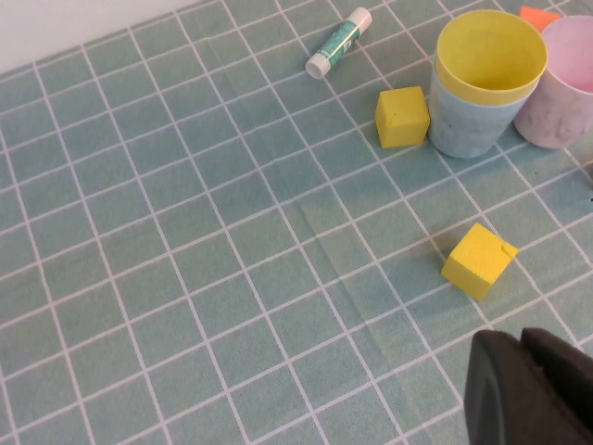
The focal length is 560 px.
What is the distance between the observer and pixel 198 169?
49.4cm

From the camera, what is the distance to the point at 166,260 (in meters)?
0.46

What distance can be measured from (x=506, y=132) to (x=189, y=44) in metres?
0.31

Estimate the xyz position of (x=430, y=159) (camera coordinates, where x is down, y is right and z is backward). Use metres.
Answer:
(-0.060, 0.114, -0.489)

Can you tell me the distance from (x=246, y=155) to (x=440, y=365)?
0.782 feet

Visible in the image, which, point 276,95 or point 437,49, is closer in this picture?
point 437,49

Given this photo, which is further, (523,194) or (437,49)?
(523,194)

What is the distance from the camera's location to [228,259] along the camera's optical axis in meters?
0.45

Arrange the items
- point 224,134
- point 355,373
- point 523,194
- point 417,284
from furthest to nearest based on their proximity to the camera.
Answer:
point 224,134 > point 523,194 > point 417,284 > point 355,373

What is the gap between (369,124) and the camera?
1.669ft

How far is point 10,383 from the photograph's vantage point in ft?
1.36

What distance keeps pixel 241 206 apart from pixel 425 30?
26.2 cm

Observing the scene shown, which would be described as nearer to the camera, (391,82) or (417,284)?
(417,284)

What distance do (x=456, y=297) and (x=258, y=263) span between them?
156mm

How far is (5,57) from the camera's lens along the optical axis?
542 mm

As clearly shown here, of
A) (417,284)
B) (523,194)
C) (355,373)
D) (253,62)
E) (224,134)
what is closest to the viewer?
(355,373)

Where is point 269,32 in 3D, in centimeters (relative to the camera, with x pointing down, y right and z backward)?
(-19.6, -2.9, -56.5)

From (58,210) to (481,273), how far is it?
1.128ft

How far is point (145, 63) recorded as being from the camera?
0.55 metres

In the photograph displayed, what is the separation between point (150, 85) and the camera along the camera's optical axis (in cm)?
53.9

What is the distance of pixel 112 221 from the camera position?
0.47m

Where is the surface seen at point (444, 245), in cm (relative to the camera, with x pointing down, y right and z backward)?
(1.2, 11.7, -45.2)

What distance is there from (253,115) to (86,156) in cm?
15.3
